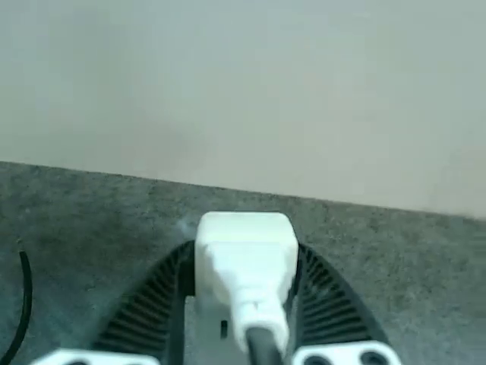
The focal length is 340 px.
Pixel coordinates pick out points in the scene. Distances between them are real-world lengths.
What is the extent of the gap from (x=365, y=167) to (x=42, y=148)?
0.288 m

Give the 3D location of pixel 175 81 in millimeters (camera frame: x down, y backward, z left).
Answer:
(-76, -255, 58)

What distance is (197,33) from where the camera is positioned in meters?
0.228

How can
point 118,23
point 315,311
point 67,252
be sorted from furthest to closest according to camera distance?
1. point 67,252
2. point 118,23
3. point 315,311

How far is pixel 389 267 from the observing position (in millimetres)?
300

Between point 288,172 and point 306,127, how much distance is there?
0.164 feet

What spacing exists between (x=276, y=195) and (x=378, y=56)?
0.151 m

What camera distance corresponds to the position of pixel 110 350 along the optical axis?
78 mm

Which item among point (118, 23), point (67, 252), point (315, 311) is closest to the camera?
point (315, 311)

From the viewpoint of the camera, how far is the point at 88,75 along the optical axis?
249mm

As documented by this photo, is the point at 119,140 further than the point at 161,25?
Yes

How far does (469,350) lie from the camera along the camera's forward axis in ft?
0.862

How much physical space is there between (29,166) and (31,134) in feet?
0.124

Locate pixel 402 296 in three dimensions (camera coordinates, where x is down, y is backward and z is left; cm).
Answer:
(9.4, -28.4, -12.4)

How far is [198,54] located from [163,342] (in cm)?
20.3

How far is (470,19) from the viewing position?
22.2 cm

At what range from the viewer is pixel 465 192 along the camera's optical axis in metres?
0.350

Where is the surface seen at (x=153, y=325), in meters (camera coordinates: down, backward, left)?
(0.036, -0.085, 0.025)

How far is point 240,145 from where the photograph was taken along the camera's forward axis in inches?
11.84

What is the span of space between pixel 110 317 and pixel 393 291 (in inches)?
10.13

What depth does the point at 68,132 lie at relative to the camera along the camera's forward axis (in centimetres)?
28.3

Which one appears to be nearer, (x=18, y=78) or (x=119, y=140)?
(x=18, y=78)

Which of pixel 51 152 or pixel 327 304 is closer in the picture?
pixel 327 304
